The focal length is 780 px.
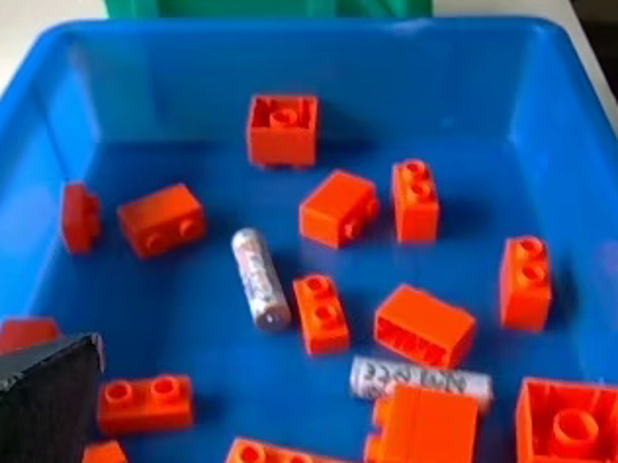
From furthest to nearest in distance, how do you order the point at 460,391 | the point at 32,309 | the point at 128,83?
the point at 128,83
the point at 32,309
the point at 460,391

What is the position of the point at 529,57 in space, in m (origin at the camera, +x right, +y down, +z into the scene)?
(0.096, -0.076, 0.346)

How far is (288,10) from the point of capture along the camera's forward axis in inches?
13.85

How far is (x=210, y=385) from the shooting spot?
0.824 ft

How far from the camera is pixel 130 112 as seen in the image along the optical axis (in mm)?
355

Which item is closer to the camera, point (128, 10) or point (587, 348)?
point (587, 348)

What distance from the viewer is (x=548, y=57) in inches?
13.03

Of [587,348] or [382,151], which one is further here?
[382,151]

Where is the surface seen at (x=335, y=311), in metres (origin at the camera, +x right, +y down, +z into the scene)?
(0.009, 0.028, 0.264)

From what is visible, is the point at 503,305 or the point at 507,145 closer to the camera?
the point at 503,305

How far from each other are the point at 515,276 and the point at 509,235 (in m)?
0.04

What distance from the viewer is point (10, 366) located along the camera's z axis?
7.5cm

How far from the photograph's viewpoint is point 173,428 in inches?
9.33

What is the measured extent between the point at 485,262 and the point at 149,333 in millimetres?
129

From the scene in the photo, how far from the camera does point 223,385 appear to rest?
0.824ft

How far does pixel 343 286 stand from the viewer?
289mm

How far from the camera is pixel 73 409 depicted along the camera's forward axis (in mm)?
84

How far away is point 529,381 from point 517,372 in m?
0.03

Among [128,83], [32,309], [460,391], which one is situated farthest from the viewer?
[128,83]

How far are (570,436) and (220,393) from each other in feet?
0.36

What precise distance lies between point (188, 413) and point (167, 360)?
30 millimetres

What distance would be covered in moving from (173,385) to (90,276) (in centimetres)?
7.3

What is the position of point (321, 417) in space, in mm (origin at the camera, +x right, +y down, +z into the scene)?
(4, 59, 241)
